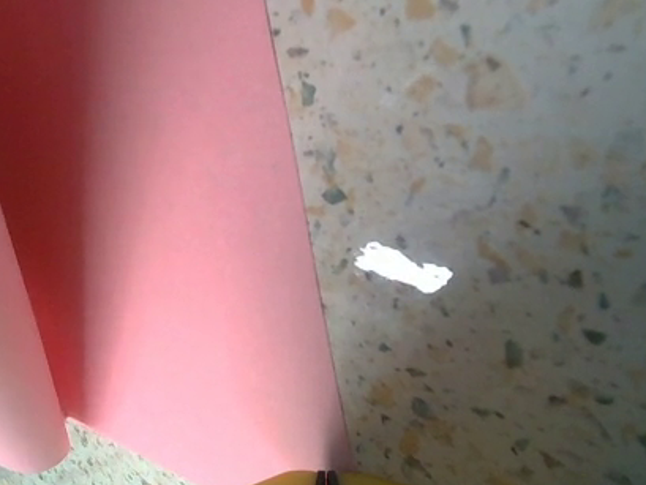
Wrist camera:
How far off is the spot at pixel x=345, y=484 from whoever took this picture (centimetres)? The spot at pixel x=345, y=484 sits about 8.1 centimetres away.
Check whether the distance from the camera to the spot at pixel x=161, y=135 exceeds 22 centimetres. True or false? false
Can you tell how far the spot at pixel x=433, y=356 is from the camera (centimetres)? 7.0 centimetres or so.
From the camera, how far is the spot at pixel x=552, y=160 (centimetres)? Maybe 5.4 centimetres.
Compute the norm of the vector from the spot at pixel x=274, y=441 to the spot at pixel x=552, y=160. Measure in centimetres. It's about 6.6 centimetres.
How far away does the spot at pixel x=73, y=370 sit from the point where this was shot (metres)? Roughly 0.142 metres.
